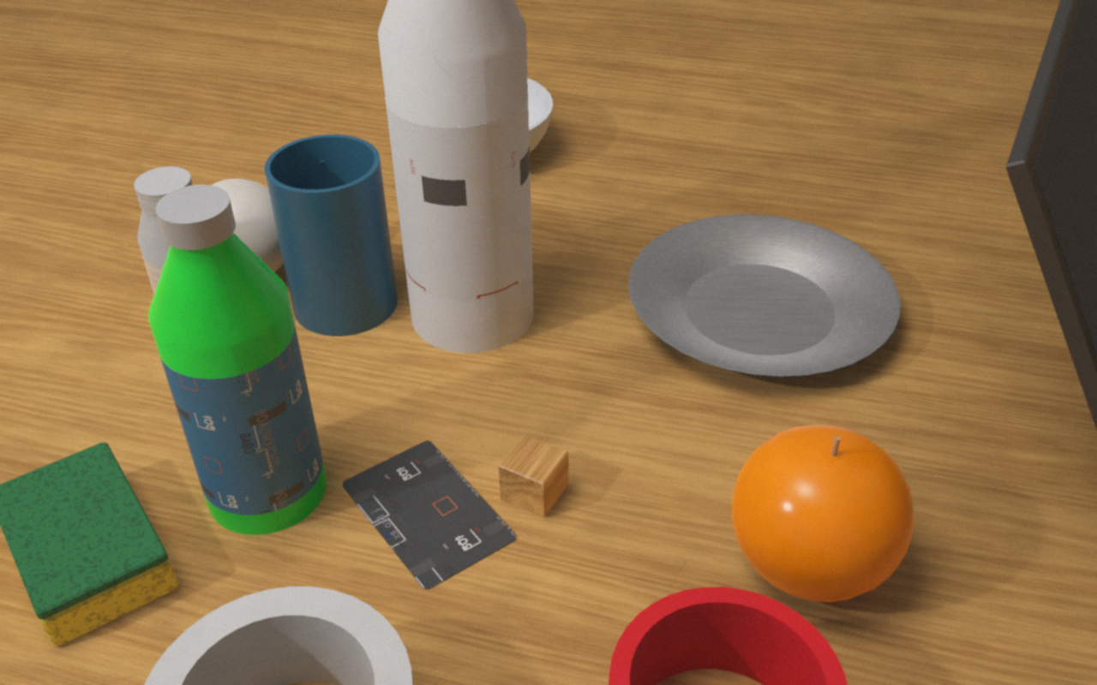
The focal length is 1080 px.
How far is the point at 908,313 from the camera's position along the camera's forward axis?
0.667 meters

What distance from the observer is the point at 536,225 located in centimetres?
74.7

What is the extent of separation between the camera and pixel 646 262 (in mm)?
682

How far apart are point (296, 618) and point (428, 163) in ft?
0.797

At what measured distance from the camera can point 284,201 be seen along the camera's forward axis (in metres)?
0.601

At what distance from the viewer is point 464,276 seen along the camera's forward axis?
23.90 inches

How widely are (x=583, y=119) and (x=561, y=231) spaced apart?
0.161 meters

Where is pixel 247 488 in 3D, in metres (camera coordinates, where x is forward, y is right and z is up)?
(0.515, -0.144, -0.070)

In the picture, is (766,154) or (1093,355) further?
(766,154)

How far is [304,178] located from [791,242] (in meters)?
0.313

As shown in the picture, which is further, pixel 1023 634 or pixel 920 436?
pixel 920 436

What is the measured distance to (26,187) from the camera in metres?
0.793

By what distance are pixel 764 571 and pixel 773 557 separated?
0.047 ft

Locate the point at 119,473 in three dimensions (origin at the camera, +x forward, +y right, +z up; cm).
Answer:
(53.3, -21.2, -6.5)

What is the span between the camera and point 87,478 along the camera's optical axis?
20.89 inches

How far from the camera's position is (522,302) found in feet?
2.102

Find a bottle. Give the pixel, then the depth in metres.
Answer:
(234, 369), 0.469 metres

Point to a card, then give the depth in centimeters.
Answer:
[428,514], 54.5 centimeters

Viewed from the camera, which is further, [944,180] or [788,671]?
[944,180]
